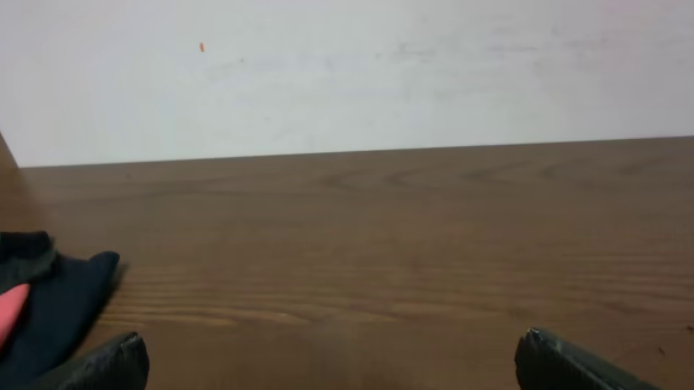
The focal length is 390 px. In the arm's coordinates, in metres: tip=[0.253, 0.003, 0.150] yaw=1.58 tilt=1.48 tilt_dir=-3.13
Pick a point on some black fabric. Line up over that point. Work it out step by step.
Black fabric: at (68, 295)
Spot straight below the gripper: below the picture
Error right in the picture: about -0.228 m
Error up in the picture: about 0.180 m
Picture right, in the arm's axes = (cos(yaw), sin(yaw)) = (cos(1.58), sin(1.58)) = (-0.009, 1.000)
Picture up, in the arm's axes = (-sin(yaw), cos(yaw)) = (-1.000, -0.009)
Move = error right * picture right + error up * picture up = -0.228 * (-0.009, 1.000) + 0.180 * (-1.000, -0.009) = (-0.178, -0.230) m
Goal = tip + move = (0.253, 0.003) + (-0.178, -0.230) = (0.075, -0.227) m
Length of the move = sqrt((-0.178)^2 + (-0.230)^2) = 0.291 m
Lined up to begin with (within 0.02 m)? 0.291 >= 0.02, so no
